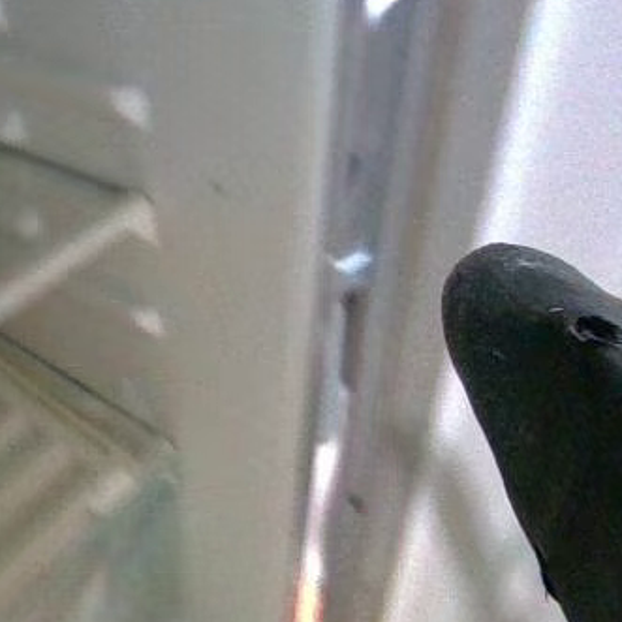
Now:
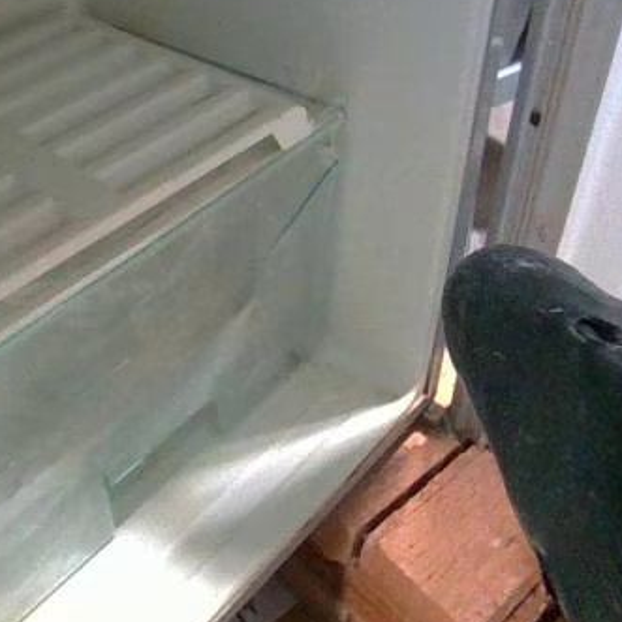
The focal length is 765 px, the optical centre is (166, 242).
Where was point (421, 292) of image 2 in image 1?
[270, 608]
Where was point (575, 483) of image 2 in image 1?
on the gripper
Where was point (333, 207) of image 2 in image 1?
[176, 522]
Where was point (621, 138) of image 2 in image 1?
[440, 551]
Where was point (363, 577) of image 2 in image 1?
out of view
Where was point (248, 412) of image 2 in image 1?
out of view
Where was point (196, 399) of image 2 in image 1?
out of view
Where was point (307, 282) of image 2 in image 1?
[155, 588]
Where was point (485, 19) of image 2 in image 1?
[302, 415]
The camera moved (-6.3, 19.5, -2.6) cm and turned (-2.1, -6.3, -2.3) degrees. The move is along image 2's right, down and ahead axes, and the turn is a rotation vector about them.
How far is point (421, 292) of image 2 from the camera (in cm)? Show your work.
Match in image 1: (270, 608)
Lens distortion: small
With the camera's turn undone = (270, 608) rotated by (2.1, 6.3, 2.3) degrees = (340, 587)
Shift in y = 587 - 292 = 295 px
Pixels from centre = 587 - 242 = 345 px
Depth = (focal length × move down - pixels from centre × move ahead) / shift = (765 × 19.5 - 345 × (-2.6)) / 295 = (14917.5 - (-897)) / 295 = 15814.5 / 295 = 53.6 cm
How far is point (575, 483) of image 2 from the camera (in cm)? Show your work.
Match in image 1: it moves with the camera, so can't triangulate
Depth by eye ≈ 7.3 cm
